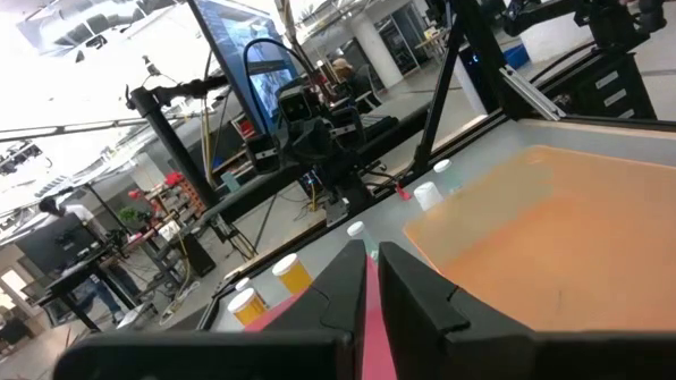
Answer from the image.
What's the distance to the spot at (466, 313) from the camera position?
~6.4 centimeters
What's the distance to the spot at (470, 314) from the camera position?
~6.3 centimeters
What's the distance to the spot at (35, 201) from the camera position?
~394.4 centimeters
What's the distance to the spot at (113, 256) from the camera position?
~364.6 centimeters
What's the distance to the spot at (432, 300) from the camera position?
~6.9 centimeters
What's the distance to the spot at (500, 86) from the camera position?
~73.8 centimeters
